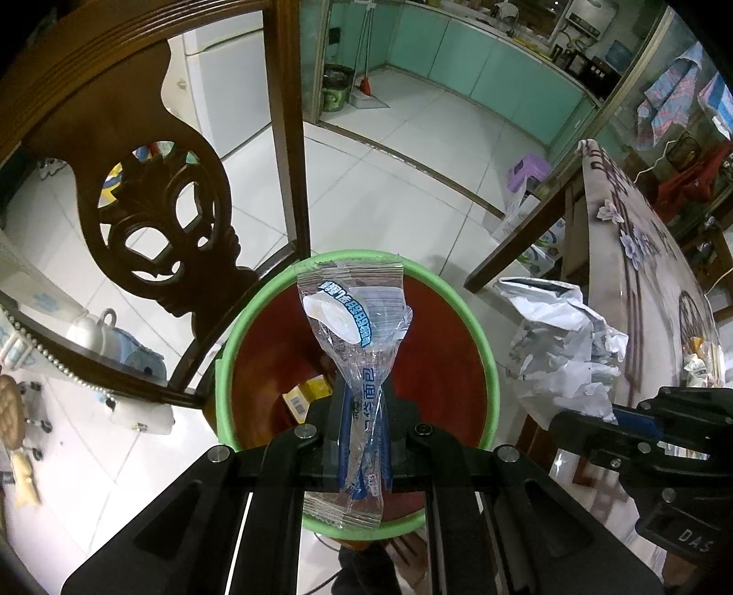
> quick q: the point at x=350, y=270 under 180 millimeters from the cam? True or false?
True
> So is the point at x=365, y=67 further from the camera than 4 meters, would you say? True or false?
False
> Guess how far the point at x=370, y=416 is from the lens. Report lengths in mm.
93 millimeters
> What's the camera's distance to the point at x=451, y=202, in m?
1.250 meters
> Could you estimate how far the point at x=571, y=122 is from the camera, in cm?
142.1 centimeters
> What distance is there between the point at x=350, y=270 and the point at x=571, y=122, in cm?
255.8 centimeters
